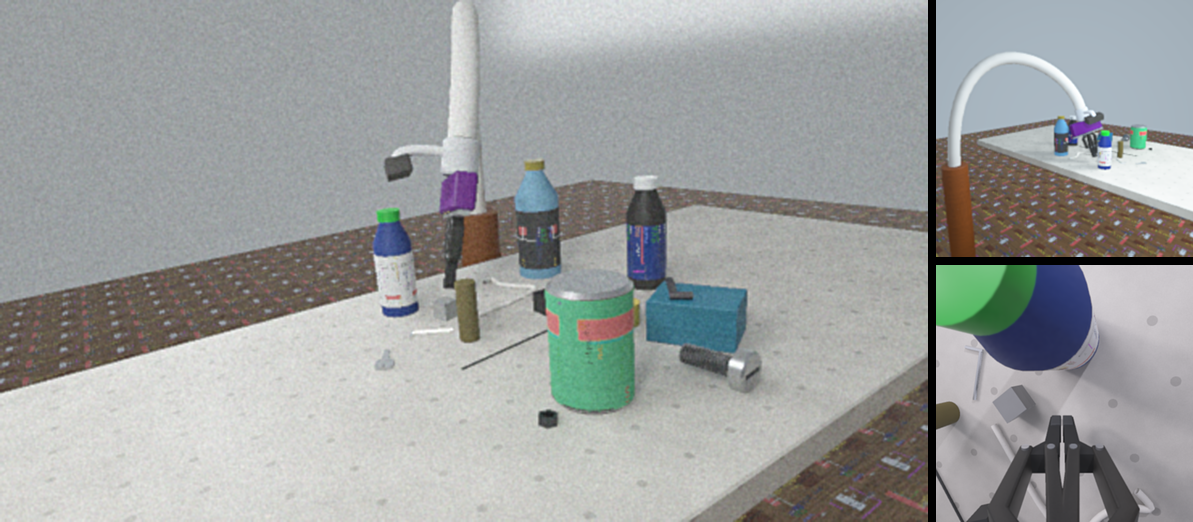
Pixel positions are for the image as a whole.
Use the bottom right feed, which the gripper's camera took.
gripper-frame in-plane fingertip move to the block seen at (1014,402) = left 4.1cm, up 1.3cm
estimated depth of the hex key seen at (978,368) = 19.2cm
gripper advance to level with the block seen at (1014,402) = 1.2cm
wrist cam up-down from the gripper's centerline to the hex key seen at (978,368) = up 3.5cm
lateral correction for the hex key seen at (978,368) = left
